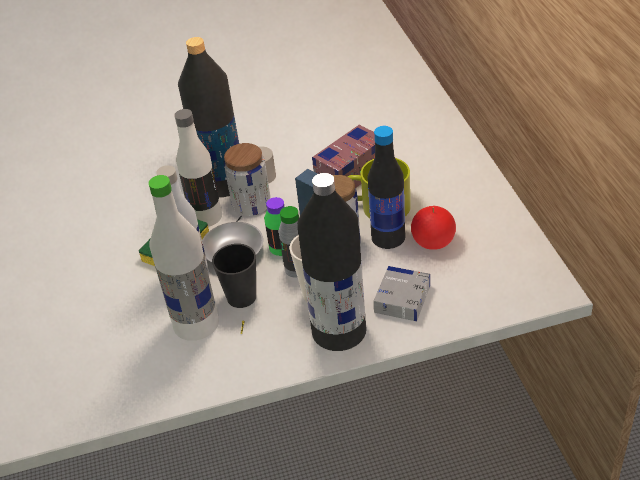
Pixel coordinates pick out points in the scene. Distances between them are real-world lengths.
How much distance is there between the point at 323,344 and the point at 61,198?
65.6 centimetres

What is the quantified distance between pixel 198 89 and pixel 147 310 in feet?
1.27

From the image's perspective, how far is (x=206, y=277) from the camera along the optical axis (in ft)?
4.69

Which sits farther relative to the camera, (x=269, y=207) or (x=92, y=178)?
(x=92, y=178)

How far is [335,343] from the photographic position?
1433 millimetres

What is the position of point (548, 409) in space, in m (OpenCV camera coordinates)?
(0.523, 0.388, 2.108)

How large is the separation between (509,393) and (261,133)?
892 millimetres

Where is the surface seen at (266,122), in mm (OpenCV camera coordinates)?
(-111, -244, 1911)

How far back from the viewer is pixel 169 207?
1.33 m

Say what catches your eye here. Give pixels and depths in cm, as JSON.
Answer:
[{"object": "jar", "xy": [247, 179], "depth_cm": 163.3}, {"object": "cup", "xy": [238, 283], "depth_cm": 148.1}]

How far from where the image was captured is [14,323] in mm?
1549

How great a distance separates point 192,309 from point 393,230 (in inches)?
14.74

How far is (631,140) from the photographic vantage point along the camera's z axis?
4.707ft

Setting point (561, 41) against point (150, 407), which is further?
point (561, 41)

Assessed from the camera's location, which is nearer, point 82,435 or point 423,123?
point 82,435

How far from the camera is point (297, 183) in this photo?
1623mm

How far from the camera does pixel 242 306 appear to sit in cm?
152.8

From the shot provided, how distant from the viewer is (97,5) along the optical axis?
7.696 ft
